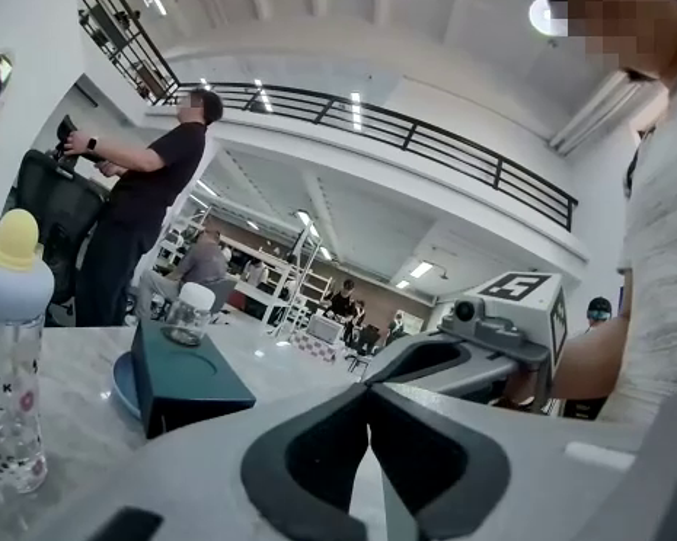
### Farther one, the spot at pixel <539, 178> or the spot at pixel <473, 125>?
the spot at pixel <473, 125>

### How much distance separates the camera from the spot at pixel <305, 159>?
2.64 m

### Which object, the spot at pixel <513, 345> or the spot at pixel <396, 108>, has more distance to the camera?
the spot at pixel <396, 108>

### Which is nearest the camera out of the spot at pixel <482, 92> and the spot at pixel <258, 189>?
the spot at pixel <482, 92>

